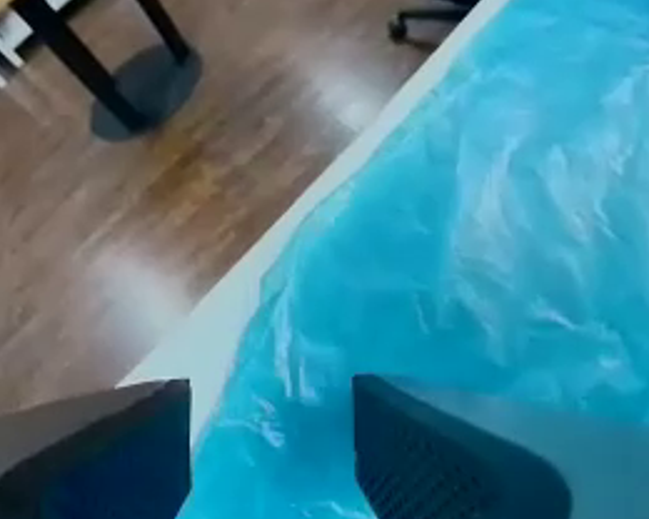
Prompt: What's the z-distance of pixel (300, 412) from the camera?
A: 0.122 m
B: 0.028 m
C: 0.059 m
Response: A: 0.122 m

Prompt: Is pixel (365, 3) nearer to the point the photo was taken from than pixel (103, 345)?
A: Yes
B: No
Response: B: No

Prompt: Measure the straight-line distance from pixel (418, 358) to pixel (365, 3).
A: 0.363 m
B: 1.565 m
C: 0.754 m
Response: B: 1.565 m

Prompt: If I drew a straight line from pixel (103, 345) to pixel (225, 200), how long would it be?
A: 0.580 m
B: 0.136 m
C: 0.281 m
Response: A: 0.580 m

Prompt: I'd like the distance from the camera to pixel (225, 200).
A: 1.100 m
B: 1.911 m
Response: A: 1.100 m

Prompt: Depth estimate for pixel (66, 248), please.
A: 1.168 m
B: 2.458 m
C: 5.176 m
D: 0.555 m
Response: A: 1.168 m

